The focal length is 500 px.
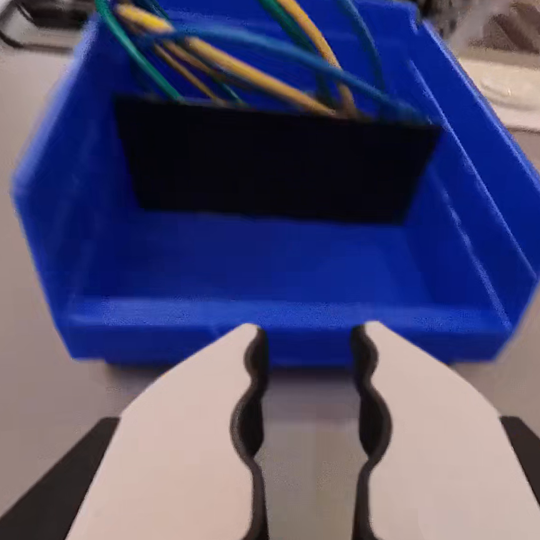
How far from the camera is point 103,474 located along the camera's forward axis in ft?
0.259

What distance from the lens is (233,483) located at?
75mm

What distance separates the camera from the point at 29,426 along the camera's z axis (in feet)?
0.750

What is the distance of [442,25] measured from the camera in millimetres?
2366

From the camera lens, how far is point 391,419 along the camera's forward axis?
8.7 cm

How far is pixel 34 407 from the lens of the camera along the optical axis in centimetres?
23.6

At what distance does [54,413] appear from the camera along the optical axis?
23.5 cm

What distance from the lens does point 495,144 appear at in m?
0.270

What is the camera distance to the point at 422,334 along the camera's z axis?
22.8 cm
